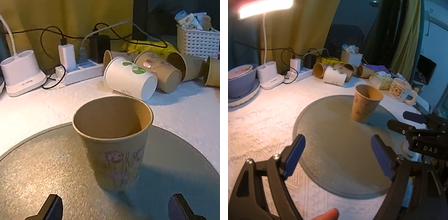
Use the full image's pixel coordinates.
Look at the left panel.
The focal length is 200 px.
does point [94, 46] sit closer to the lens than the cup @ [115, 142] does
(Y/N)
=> N
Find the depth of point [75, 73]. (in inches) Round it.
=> About 18 inches
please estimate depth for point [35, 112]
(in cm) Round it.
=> About 36 centimetres
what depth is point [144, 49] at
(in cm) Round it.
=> About 47 centimetres
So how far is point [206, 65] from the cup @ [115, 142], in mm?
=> About 365 millimetres
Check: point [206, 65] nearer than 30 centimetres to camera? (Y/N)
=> N
